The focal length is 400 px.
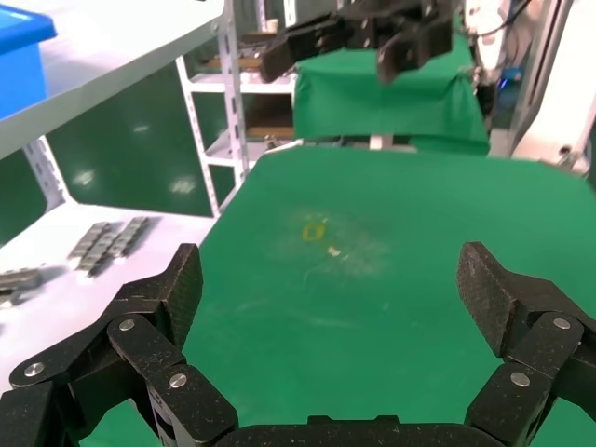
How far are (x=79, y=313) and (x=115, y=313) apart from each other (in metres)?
0.54

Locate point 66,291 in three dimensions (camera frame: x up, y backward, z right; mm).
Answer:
(-104, -604, -351)

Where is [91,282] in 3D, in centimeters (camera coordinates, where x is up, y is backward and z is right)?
(-9.3, -62.4, -32.4)

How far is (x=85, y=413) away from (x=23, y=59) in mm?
363

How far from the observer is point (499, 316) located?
0.407 feet

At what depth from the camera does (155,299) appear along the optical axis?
11.8cm

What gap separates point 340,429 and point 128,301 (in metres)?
0.07

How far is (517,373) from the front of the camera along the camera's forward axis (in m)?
0.09

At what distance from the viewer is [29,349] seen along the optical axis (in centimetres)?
51.8

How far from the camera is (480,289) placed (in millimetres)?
136

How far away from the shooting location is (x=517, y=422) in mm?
75

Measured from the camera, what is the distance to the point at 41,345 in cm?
52.5

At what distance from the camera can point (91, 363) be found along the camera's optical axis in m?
0.10

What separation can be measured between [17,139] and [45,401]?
0.34m

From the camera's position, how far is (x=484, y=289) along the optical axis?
13.3 centimetres

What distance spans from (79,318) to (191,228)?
0.26 m

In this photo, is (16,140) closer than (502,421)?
No

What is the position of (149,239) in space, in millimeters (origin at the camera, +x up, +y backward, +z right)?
(-30, -726, -272)

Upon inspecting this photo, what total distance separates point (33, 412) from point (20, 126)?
0.34 m
